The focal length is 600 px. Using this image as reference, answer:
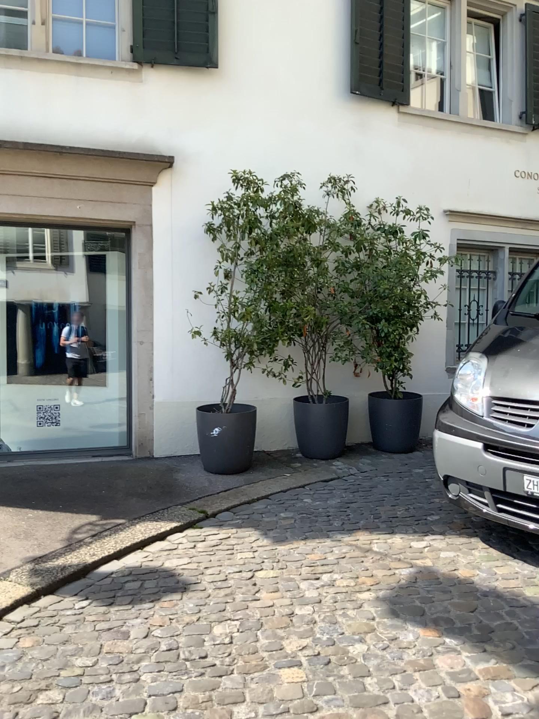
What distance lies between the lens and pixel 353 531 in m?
3.76

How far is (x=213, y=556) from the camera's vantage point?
3406 mm

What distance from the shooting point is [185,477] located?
4891mm

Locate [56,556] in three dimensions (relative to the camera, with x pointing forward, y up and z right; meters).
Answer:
(3.37, -1.12, -1.21)

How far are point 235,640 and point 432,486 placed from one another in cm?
254

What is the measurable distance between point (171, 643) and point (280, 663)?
1.60 feet

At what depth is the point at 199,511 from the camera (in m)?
4.12

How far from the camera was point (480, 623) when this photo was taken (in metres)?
2.58

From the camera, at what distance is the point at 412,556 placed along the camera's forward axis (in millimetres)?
3330

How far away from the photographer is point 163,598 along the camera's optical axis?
2.91 m

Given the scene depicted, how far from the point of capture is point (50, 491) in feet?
14.8

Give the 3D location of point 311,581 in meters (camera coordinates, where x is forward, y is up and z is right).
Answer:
(3.05, -1.14, 0.21)

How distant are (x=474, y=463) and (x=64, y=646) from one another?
231 centimetres

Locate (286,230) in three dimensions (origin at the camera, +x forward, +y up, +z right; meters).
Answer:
(4.94, 1.05, 0.13)

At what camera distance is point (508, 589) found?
9.51 feet

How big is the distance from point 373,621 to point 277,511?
1.57 m
